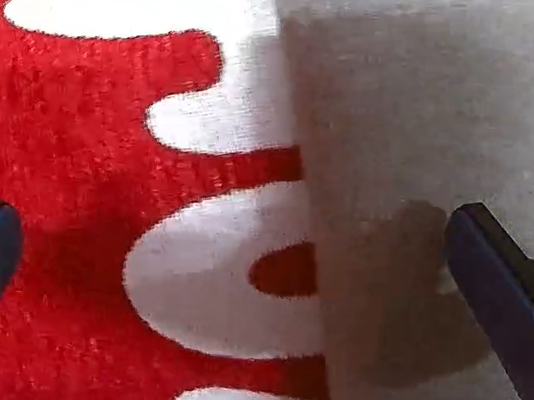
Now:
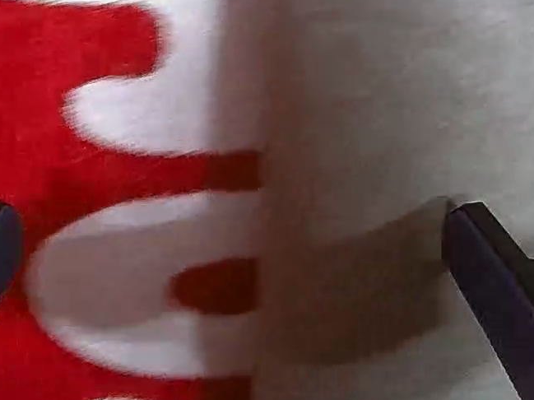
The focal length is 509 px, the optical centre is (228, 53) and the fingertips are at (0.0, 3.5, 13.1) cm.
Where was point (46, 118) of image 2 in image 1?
[126, 135]
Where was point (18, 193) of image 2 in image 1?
[107, 202]
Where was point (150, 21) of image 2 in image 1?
[204, 43]
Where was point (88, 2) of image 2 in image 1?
[149, 34]
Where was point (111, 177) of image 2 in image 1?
[188, 180]
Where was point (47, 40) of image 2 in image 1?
[119, 70]
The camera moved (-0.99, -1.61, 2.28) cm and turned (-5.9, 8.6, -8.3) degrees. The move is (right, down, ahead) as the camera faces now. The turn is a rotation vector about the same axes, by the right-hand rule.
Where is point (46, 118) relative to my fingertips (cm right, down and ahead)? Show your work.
In image 1: (126, 135)
Lens distortion: small
With the camera's turn undone = (126, 135) rotated by (5.9, -8.6, 8.3) degrees = (38, 63)
Shift in y = 63 - 118 = -55 px
Pixels from centre = 63 - 53 = 10 px
Depth = (focal length * move down - pixels from centre * move ahead) / shift = (509 * (-1.61) - 10 * 2.28) / (-55) = (-819.49 - 22.8) / (-55) = -842.29 / (-55) = 15.3 cm
Right of the camera ≈ -5.8 cm
Down from the camera ≈ 2.0 cm
From the fingertips = (right, down, depth) - fingertips = (-5.8, 2.0, 15.3) - (0.0, 3.5, 13.1) = (-5.8, -1.5, 2.2) cm
Between the fingers? no
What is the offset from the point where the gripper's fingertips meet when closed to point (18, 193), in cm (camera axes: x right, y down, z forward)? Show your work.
In image 1: (107, 202)
Lens distortion: too large to triangulate
Depth by eye ≈ 14.0 cm
Right of the camera ≈ -6.3 cm
Down from the camera ≈ 4.2 cm
From the fingertips = (right, down, depth) - fingertips = (-6.3, 4.2, 14.0) - (0.0, 3.5, 13.1) = (-6.3, 0.7, 0.9) cm
Between the fingers? no
